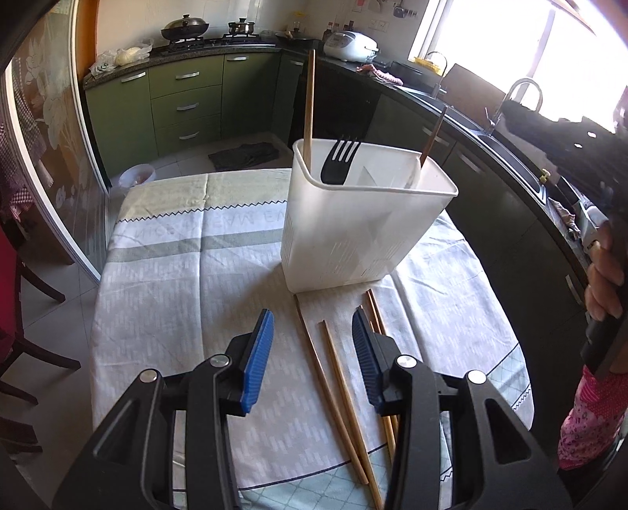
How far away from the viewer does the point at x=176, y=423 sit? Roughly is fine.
Depth: 16 centimetres.
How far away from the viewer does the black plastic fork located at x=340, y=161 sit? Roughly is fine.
Depth: 20 centimetres.
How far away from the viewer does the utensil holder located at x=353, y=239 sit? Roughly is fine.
Depth: 20 centimetres.
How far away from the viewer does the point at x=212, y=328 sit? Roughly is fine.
Depth: 23 centimetres.
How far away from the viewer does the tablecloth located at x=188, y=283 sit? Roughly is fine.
Depth: 25 centimetres.
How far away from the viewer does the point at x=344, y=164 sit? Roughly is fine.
Depth: 20 centimetres.
